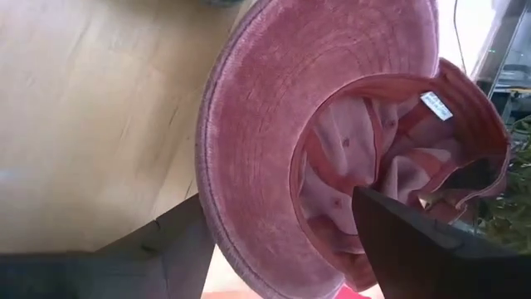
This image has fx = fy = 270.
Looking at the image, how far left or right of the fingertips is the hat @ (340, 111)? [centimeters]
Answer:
right by 4.3cm
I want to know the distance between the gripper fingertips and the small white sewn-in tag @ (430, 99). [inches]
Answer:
7.5in
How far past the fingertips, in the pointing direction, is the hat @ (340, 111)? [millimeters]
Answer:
88mm
